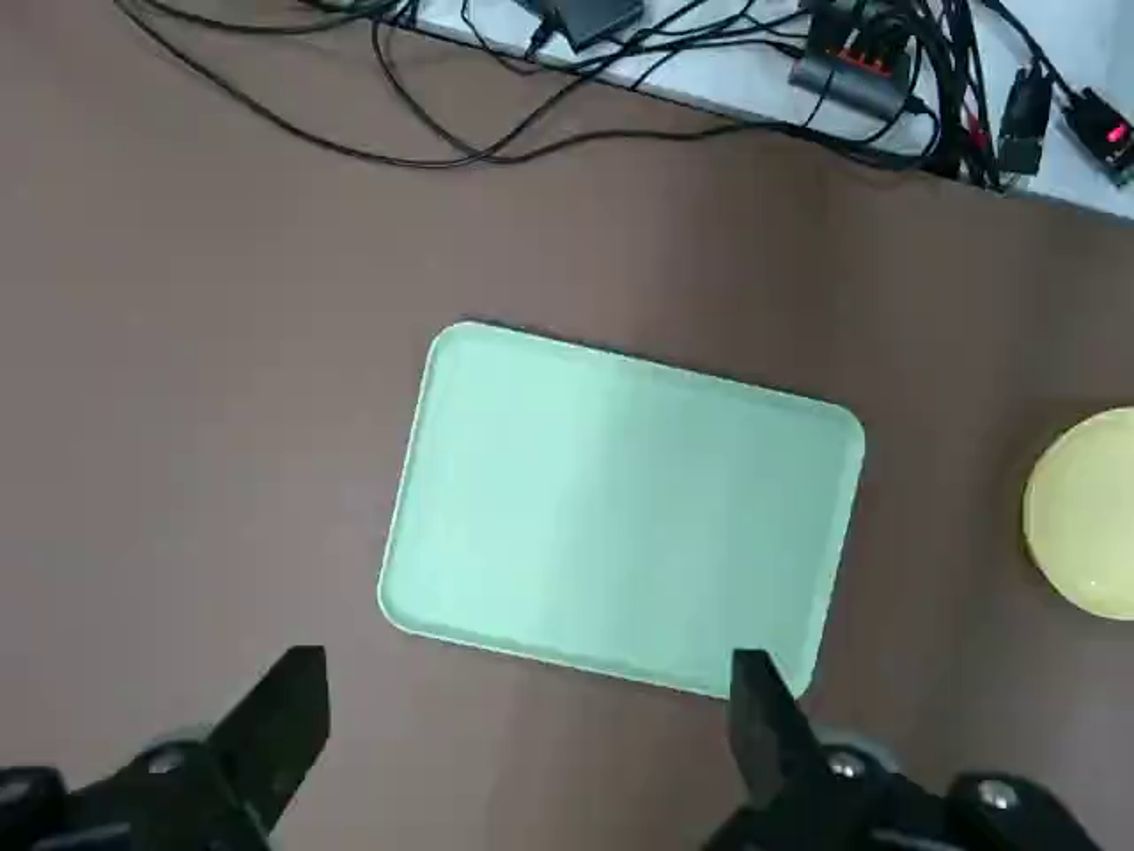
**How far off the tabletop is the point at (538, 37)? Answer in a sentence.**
Its height is 0.000 m.

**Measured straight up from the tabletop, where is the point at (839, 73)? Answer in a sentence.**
Its height is 0.017 m.

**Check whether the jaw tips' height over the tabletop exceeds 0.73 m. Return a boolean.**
false

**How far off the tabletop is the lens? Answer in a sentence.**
It's 0.596 m up.

